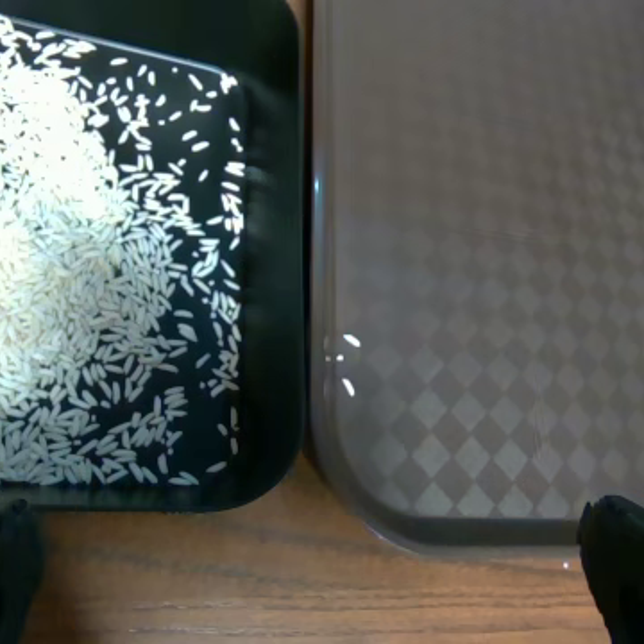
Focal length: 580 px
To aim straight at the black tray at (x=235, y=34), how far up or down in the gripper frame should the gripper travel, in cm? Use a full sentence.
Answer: Aligning the fingers with the black tray at (x=235, y=34), as seen in the wrist camera, takes a vertical move of 7.4 cm up.
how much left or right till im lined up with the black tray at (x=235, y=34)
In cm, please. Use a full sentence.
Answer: I need to move sideways to line up with the black tray at (x=235, y=34), and the move is 2.9 cm left.
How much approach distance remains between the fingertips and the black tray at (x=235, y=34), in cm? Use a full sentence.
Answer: Moving straight along its axis, the tool tip reaches the level of the black tray at (x=235, y=34) after 18.7 cm.
